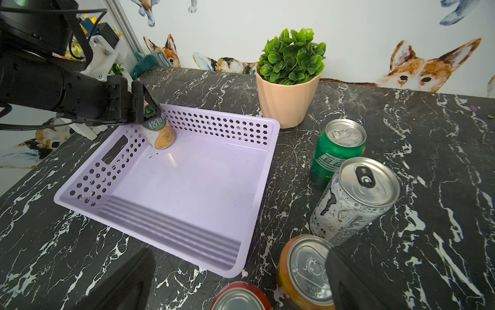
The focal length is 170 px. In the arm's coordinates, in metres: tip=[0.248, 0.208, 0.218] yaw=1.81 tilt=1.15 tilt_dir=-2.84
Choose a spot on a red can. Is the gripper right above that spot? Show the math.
Red can: pixel (238, 297)
Going straight down, the gripper lands at: (258, 289)
Offset right in the image ≈ -0.014 m
Offset up in the image ≈ -0.013 m
Image right, in the arm's axes = (cos(yaw), sin(yaw)) = (cos(1.81), sin(1.81)) = (-0.237, 0.972)
Image up, in the arm's axes = (-sin(yaw), cos(yaw)) = (-0.972, -0.237)
Move = offset right × image right + offset up × image up = -0.014 × (-0.237, 0.972) + (-0.013) × (-0.972, -0.237) = (0.016, -0.011) m
New position = tip + move = (0.248, 0.208) + (0.016, -0.011) = (0.264, 0.197) m
Distance to move = √(0.016² + (-0.011)²) = 0.019 m
Lined up (within 0.02 m)? 0.019 < 0.02, so yes
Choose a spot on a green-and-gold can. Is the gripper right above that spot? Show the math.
Green-and-gold can: pixel (158, 131)
Going straight down, the gripper lands at: (258, 289)
Offset right in the image ≈ -0.213 m
Offset up in the image ≈ 0.271 m
Image right, in the arm's axes = (cos(yaw), sin(yaw)) = (cos(1.81), sin(1.81)) = (-0.237, 0.972)
Image up, in the arm's axes = (-sin(yaw), cos(yaw)) = (-0.972, -0.237)
Move = offset right × image right + offset up × image up = -0.213 × (-0.237, 0.972) + 0.271 × (-0.972, -0.237) = (-0.213, -0.271) m
New position = tip + move = (0.248, 0.208) + (-0.213, -0.271) = (0.035, -0.063) m
Distance to move = √((-0.213)² + (-0.271)²) = 0.345 m
Lined up (within 0.02 m)? 0.345 ≥ 0.02, so no
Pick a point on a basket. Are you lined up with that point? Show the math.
Basket: pixel (192, 182)
Going straight down, the gripper lands at: (258, 289)
Offset right in the image ≈ -0.133 m
Offset up in the image ≈ 0.176 m
Image right, in the arm's axes = (cos(yaw), sin(yaw)) = (cos(1.81), sin(1.81)) = (-0.237, 0.972)
Image up, in the arm's axes = (-sin(yaw), cos(yaw)) = (-0.972, -0.237)
Move = offset right × image right + offset up × image up = -0.133 × (-0.237, 0.972) + 0.176 × (-0.972, -0.237) = (-0.140, -0.171) m
New position = tip + move = (0.248, 0.208) + (-0.140, -0.171) = (0.108, 0.037) m
Distance to move = √((-0.140)² + (-0.171)²) = 0.221 m
Lined up (within 0.02 m)? 0.221 ≥ 0.02, so no
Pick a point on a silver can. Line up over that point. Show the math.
Silver can: pixel (353, 201)
Going straight down, the gripper lands at: (258, 289)
Offset right in the image ≈ 0.103 m
Offset up in the image ≈ 0.057 m
Image right, in the arm's axes = (cos(yaw), sin(yaw)) = (cos(1.81), sin(1.81)) = (-0.237, 0.972)
Image up, in the arm's axes = (-sin(yaw), cos(yaw)) = (-0.972, -0.237)
Move = offset right × image right + offset up × image up = 0.103 × (-0.237, 0.972) + 0.057 × (-0.972, -0.237) = (-0.080, 0.087) m
New position = tip + move = (0.248, 0.208) + (-0.080, 0.087) = (0.168, 0.295) m
Distance to move = √((-0.080)² + 0.087²) = 0.118 m
Lined up before moving (within 0.02 m)? 0.118 ≥ 0.02, so no
